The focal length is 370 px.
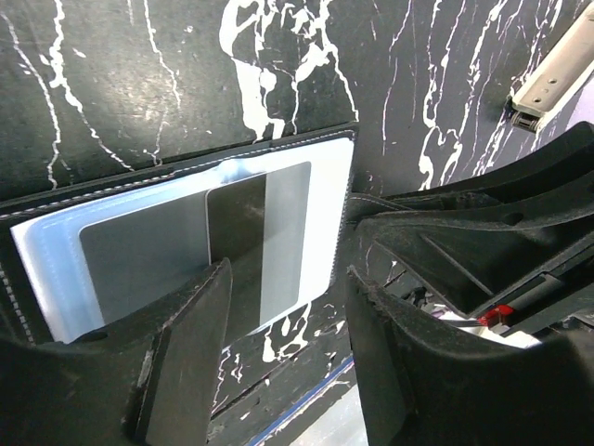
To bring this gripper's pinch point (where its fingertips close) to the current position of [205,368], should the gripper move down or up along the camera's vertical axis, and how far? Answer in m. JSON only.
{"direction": "down", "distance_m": 0.023}

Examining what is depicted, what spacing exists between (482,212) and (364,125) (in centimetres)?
7.3

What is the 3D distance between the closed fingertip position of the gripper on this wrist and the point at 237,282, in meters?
0.029

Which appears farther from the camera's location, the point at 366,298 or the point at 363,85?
the point at 363,85

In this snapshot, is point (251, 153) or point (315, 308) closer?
point (251, 153)

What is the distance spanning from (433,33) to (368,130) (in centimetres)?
6.5

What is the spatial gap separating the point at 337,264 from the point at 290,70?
13.1cm

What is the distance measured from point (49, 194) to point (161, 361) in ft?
0.217

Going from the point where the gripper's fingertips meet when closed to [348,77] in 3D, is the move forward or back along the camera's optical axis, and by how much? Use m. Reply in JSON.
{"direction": "forward", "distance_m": 0.019}

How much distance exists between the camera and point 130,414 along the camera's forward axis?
2.43 inches

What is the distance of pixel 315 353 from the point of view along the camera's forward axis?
280mm

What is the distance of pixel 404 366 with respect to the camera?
6.9 centimetres

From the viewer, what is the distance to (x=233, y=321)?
0.177 meters

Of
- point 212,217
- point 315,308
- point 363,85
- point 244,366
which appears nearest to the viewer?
point 212,217

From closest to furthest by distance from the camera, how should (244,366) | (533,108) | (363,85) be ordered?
(363,85), (244,366), (533,108)

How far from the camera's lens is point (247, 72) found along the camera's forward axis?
0.132 meters

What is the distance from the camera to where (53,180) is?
0.105 metres

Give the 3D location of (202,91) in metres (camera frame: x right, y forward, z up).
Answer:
(-0.030, 0.124, 0.046)

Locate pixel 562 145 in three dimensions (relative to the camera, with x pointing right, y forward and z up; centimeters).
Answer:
(13.2, 17.5, 3.9)

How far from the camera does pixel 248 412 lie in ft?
0.829

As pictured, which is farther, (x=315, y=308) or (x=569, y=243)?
(x=315, y=308)

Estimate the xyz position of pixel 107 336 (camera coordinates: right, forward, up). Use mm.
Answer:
(-38, 74, -23)

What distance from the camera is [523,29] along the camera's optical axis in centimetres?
27.1

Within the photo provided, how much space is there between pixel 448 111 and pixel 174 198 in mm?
205

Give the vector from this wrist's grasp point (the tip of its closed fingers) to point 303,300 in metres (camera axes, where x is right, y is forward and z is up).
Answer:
(0.009, 0.064, -0.025)

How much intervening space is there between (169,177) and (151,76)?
3.3cm

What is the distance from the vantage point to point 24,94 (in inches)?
3.61
